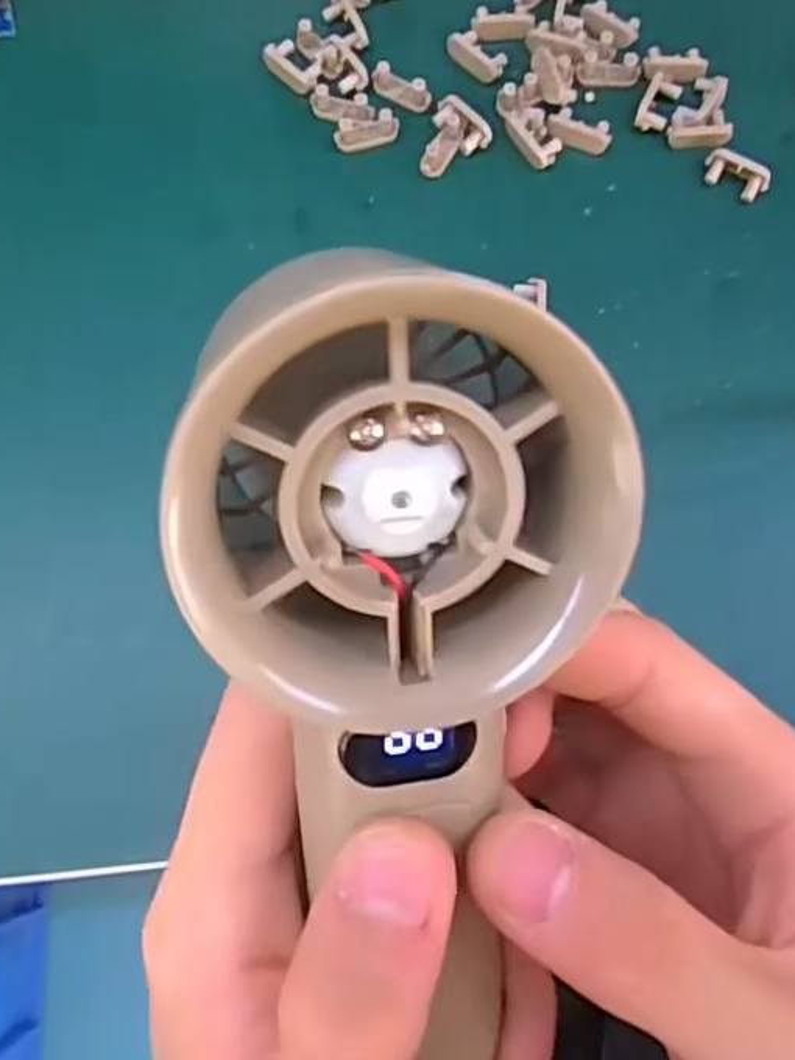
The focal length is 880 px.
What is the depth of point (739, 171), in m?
0.261
